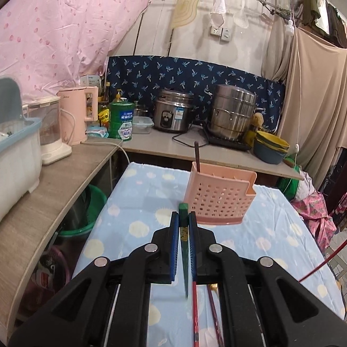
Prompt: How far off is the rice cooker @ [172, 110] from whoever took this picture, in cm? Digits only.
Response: 92.4

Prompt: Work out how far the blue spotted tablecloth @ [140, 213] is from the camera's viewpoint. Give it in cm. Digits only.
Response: 40.8

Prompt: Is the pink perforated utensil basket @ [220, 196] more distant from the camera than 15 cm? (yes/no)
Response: yes

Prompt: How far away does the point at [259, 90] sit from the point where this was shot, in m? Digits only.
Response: 1.057

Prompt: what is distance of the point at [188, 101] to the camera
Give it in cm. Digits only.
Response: 95.0

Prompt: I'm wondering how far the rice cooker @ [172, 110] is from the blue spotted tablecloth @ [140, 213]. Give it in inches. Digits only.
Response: 27.7

